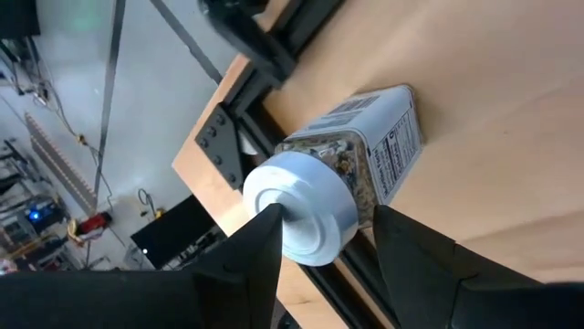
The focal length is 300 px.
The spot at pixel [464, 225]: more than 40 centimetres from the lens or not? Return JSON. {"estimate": false}
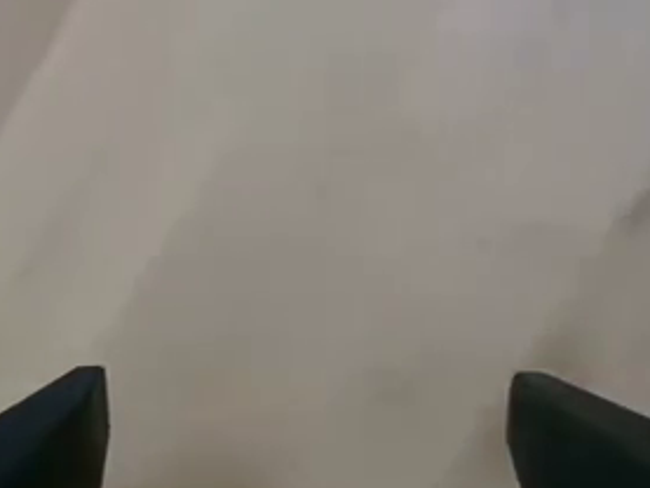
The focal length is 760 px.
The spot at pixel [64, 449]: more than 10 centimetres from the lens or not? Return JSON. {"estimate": false}
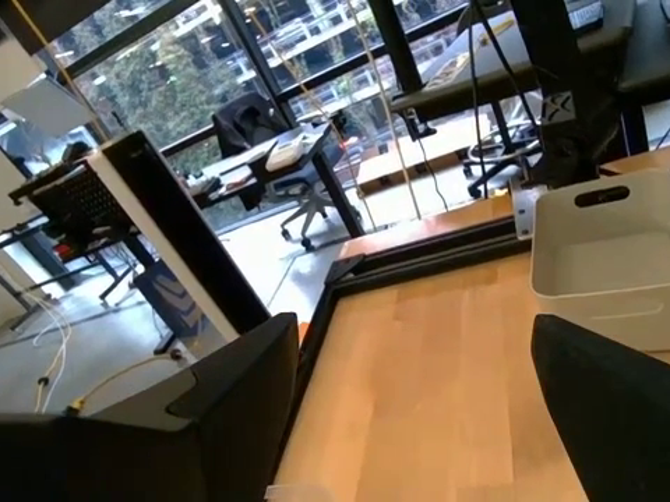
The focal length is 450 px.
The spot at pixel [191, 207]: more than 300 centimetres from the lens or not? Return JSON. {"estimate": false}
